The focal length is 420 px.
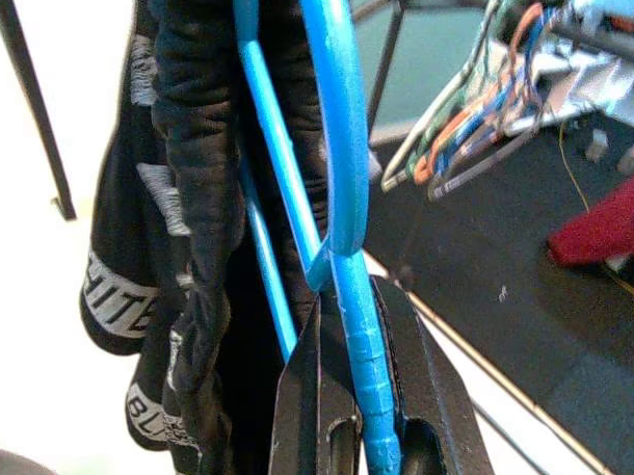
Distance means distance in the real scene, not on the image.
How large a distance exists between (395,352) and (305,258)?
34 millimetres

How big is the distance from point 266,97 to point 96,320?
0.876ft

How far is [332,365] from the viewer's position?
0.07 meters

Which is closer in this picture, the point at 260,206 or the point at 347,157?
the point at 347,157

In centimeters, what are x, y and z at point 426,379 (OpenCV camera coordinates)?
(1.8, 2.4, 7.1)

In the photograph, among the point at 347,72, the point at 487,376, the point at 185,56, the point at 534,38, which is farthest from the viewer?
the point at 487,376

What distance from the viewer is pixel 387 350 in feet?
0.25

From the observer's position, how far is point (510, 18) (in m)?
0.51

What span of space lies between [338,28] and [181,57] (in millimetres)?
82

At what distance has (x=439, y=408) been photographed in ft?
0.22

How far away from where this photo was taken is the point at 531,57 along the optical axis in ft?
1.62

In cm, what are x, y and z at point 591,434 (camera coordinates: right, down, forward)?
(66.3, 47.7, 101.7)

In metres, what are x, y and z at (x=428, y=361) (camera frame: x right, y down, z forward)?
(0.020, 0.022, 0.075)

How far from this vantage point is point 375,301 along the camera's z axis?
0.08m

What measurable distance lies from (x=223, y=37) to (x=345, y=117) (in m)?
0.08

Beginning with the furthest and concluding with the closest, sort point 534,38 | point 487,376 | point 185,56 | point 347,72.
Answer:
point 487,376, point 534,38, point 185,56, point 347,72

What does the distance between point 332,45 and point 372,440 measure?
0.06 m

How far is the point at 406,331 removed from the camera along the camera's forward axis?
0.08 m

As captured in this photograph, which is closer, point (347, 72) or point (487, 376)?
point (347, 72)

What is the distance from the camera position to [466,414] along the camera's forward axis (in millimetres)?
68

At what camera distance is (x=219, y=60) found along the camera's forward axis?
0.13 metres

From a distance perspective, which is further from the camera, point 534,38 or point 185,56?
point 534,38
